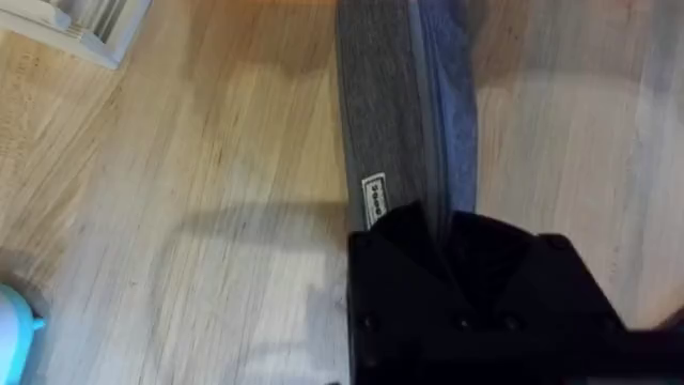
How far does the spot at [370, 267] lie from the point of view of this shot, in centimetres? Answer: It's roughly 13.1 centimetres from the lens.
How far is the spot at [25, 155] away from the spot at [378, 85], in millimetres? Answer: Straight line: 250 millimetres.
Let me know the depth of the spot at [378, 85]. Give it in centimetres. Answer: 22.2 centimetres, roughly.
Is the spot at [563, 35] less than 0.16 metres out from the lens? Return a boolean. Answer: False
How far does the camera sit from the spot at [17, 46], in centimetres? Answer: Maybe 28.2 centimetres.
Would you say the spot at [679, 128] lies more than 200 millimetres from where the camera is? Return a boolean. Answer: True
